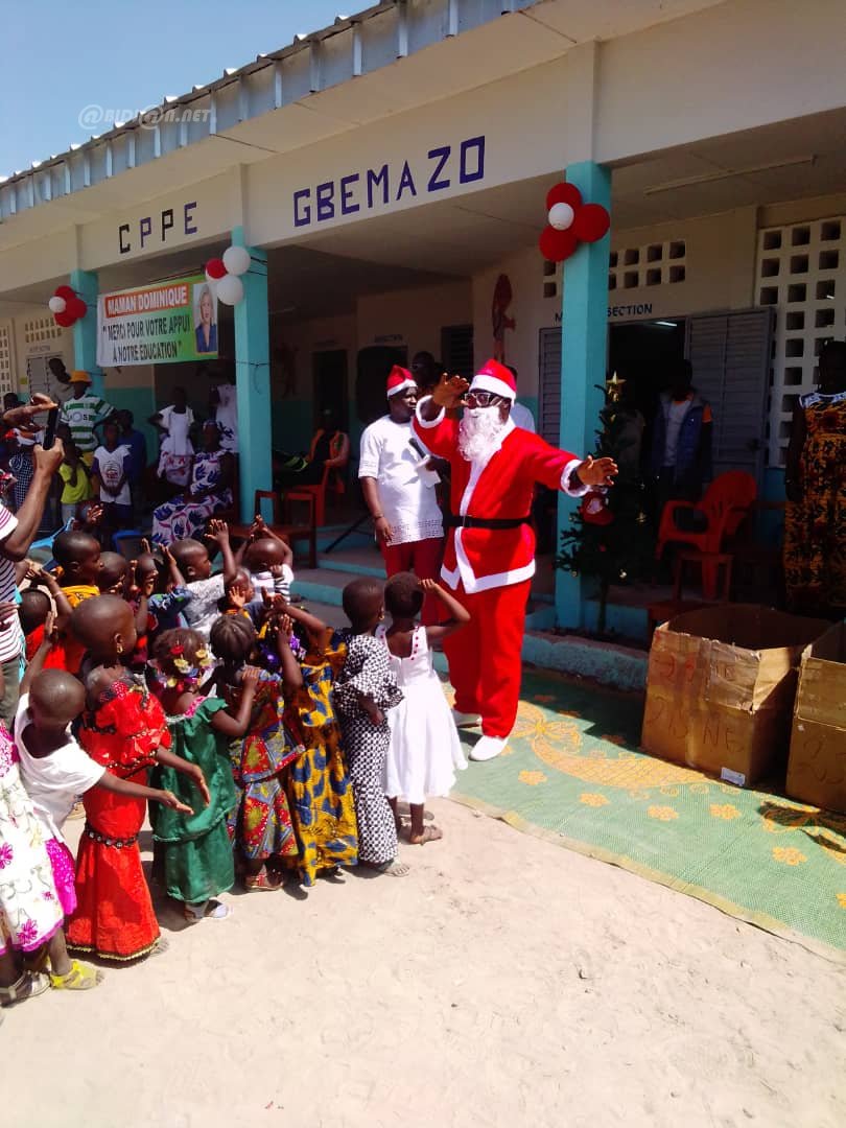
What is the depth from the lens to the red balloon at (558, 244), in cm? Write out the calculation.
Edges: (538, 244), (577, 244)
Physical size parallel to the image plane: about 23.8 cm
Size in pixels = 577 - 538 = 39 px
Focal length: about 840 px
Distance from the camera = focal length * physical size / size in pixels = 840 * 23.8 / 39 = 512.6 cm
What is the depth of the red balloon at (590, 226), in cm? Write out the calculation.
Edges: (590, 203), (590, 244)
Physical size parallel to the image plane: about 23.9 cm
Size in pixels = 244 - 203 = 41 px
Distance from the camera = focal length * physical size / size in pixels = 840 * 23.9 / 41 = 489.7 cm
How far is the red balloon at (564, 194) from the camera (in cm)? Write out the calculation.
Edges: (545, 200), (583, 200)
Physical size parallel to the image plane: about 22.0 cm
Size in pixels = 583 - 545 = 38 px
Distance from the camera = focal length * physical size / size in pixels = 840 * 22.0 / 38 = 486.3 cm
